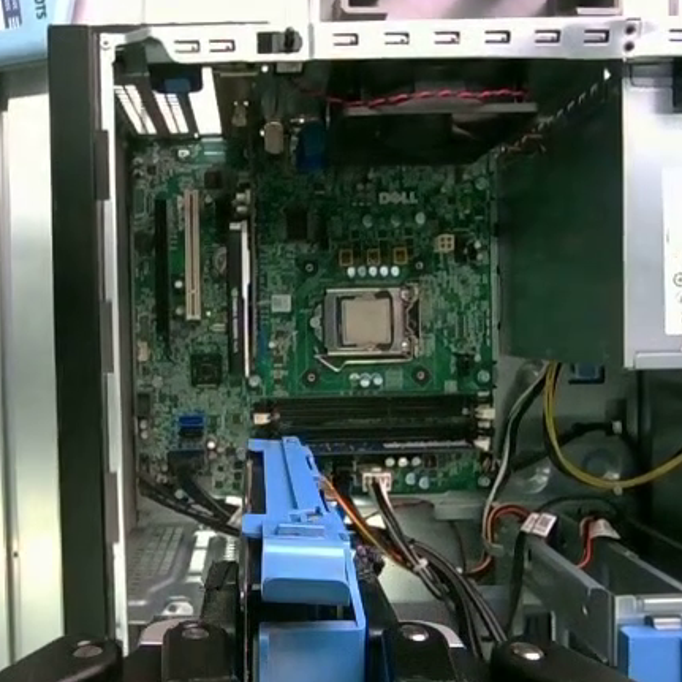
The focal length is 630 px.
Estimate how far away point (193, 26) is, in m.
0.268
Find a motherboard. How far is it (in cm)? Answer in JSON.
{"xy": [312, 306], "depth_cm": 42.6}
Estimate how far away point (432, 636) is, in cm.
10.9
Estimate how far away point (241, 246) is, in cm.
35.6
